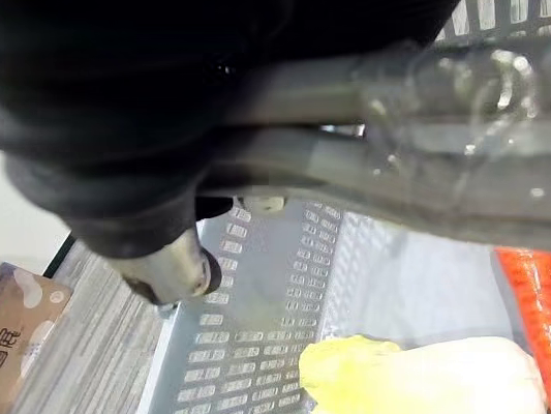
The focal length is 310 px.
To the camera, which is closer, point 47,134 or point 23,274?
point 47,134

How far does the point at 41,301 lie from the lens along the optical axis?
132.5 cm

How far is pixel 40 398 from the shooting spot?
116.0 cm

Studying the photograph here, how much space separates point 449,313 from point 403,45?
0.260 m

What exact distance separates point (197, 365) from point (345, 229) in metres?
0.193

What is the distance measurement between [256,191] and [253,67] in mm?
29

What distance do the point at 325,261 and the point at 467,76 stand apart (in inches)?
10.07

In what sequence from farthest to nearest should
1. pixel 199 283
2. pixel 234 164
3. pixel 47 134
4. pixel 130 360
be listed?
pixel 130 360
pixel 199 283
pixel 234 164
pixel 47 134

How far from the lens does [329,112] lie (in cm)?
6.6

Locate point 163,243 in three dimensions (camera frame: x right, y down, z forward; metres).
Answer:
(-0.028, 0.009, 0.076)

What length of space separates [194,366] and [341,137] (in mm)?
174

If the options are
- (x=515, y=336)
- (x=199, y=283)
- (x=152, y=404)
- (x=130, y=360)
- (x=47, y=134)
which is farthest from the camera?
(x=130, y=360)

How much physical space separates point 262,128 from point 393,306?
0.874ft

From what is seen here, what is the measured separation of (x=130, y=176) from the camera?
6.0 cm

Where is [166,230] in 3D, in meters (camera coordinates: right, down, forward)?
(-0.026, 0.006, 0.073)

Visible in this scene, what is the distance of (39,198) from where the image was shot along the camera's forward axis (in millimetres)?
60

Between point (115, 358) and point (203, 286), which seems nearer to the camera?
point (203, 286)

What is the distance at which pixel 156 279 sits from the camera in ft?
0.280

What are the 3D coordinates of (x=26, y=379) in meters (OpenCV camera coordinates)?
(-1.055, 0.730, 1.252)

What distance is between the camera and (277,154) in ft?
0.237

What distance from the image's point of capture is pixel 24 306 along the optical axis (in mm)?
1270

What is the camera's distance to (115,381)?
0.988 meters
